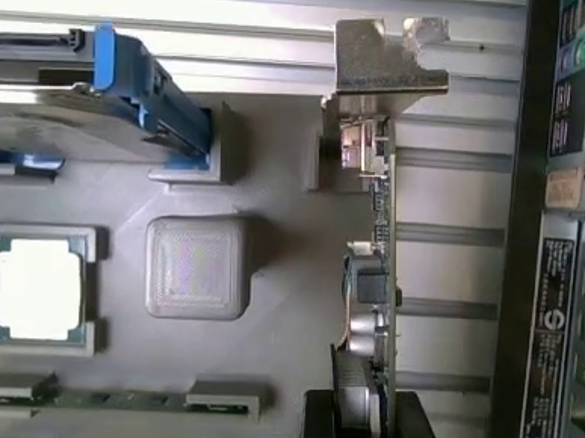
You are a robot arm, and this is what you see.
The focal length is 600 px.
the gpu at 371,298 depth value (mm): 145
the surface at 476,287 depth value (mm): 309
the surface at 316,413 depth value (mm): 132
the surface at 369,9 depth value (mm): 311
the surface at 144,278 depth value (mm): 310
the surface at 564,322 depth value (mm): 289
